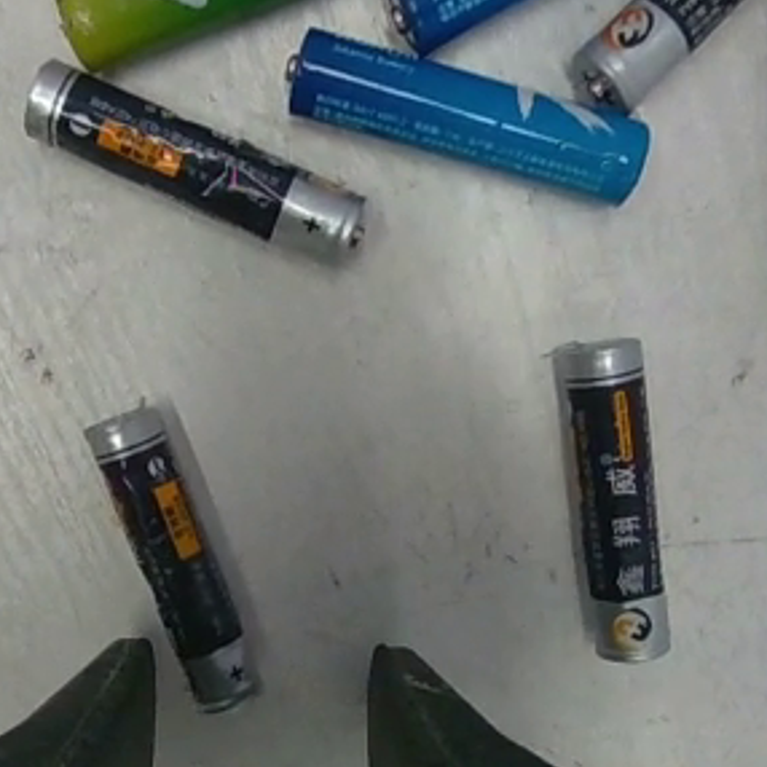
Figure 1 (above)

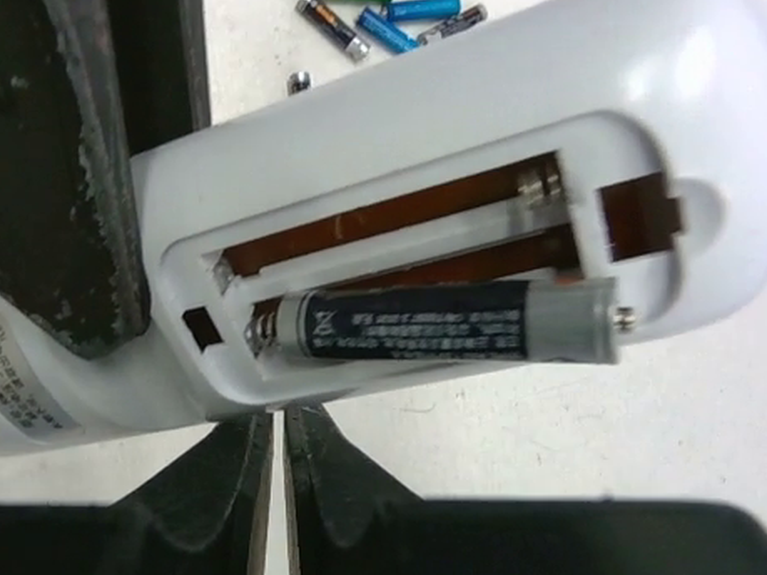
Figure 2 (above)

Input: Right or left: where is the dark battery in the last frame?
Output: Right.
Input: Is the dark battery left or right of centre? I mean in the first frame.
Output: Left.
